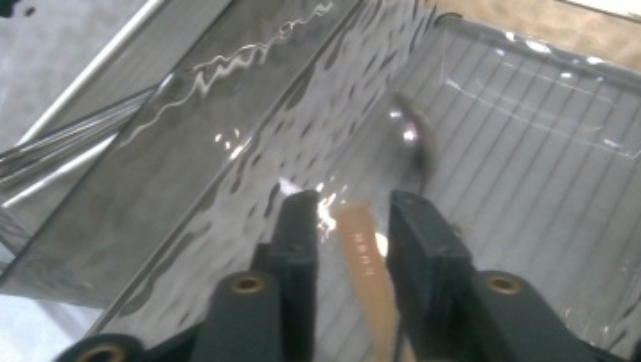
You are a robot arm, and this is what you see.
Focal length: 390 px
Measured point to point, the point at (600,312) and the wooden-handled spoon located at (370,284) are ten centimetres apart.
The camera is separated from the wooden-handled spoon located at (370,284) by seventeen centimetres.
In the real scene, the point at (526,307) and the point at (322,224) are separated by fourteen centimetres, point to point.
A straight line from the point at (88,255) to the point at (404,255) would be fifteen centimetres long.
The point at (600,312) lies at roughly sixteen centimetres from the camera.
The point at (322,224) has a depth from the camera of twenty centimetres.
